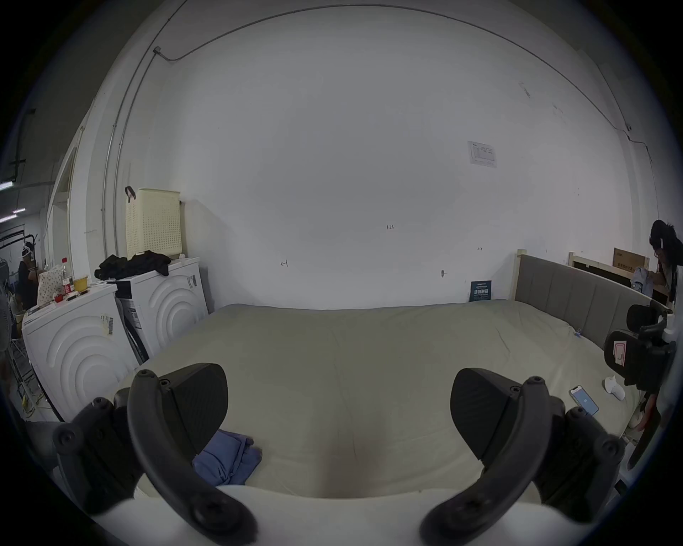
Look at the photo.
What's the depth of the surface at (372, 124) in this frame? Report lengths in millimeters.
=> 973 millimeters.
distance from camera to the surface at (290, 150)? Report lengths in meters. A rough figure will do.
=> 1.04 meters.
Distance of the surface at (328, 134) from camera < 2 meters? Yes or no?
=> Yes.
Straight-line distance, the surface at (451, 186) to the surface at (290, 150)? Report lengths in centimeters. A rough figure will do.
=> 99 centimeters.
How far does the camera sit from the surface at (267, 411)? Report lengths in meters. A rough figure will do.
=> 0.44 meters.
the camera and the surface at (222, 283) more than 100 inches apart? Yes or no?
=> No.
